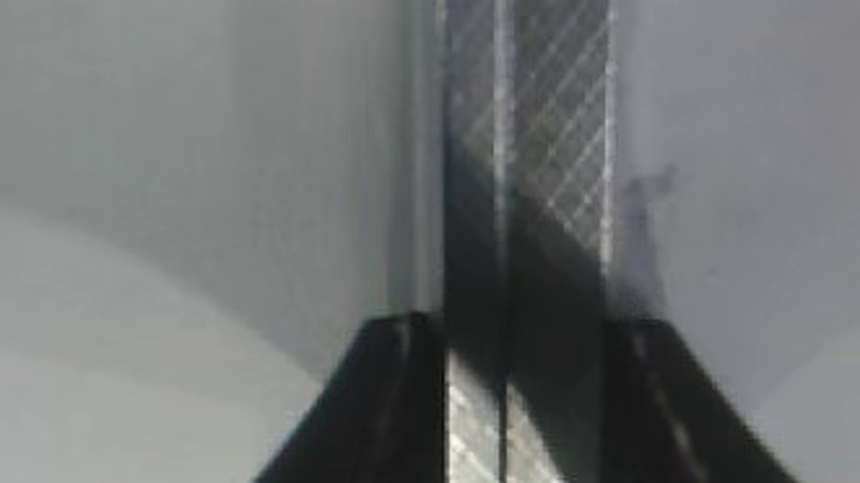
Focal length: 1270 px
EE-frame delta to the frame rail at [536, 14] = Right: 2 mm, up: 36 mm, forward: 10 mm.
